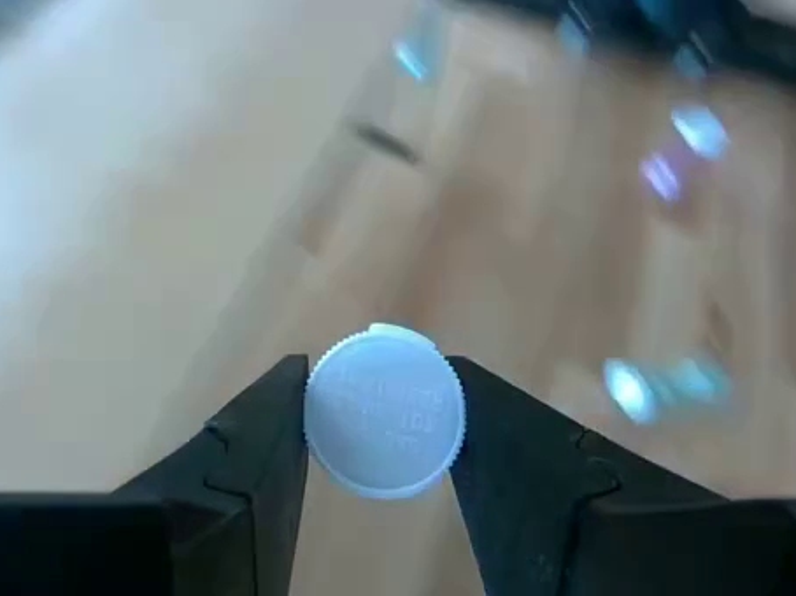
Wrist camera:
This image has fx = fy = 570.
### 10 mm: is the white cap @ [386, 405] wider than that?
yes

